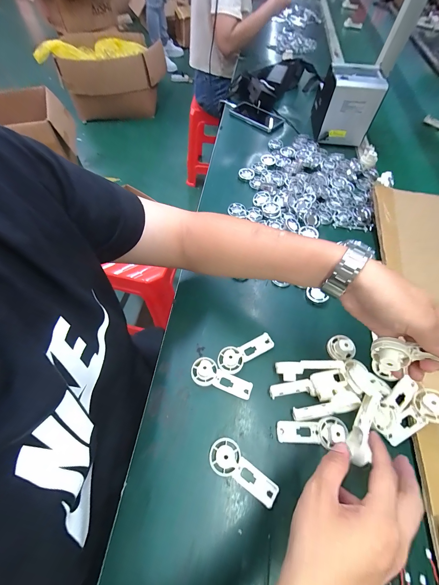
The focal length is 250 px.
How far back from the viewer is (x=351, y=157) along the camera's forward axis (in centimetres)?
62.9

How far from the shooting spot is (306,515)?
0.212 metres

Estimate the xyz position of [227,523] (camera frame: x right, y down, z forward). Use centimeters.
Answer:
(0.9, 27.7, 29.7)

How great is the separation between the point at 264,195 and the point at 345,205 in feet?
0.605

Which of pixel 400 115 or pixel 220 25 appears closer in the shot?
pixel 400 115

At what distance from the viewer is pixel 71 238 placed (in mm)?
239

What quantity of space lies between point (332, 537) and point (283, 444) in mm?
138

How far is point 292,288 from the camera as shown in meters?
0.463

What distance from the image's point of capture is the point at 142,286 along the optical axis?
0.762m

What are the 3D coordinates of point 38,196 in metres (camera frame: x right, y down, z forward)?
(-0.156, -0.083, 0.214)

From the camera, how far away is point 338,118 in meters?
0.671

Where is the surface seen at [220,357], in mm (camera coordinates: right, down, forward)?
(1, 102, 388)

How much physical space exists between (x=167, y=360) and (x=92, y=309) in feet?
0.545

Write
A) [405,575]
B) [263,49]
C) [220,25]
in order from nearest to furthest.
[405,575], [220,25], [263,49]

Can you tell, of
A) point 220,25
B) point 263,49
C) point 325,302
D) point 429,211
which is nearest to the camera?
point 325,302

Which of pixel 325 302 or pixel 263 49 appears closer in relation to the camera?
pixel 325 302

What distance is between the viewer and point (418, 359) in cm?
28.0

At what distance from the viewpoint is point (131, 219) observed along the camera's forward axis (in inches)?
11.46

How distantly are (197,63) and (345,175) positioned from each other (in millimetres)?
1001

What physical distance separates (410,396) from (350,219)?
0.365 m

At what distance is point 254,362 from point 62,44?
2.457m

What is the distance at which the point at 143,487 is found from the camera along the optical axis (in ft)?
1.031
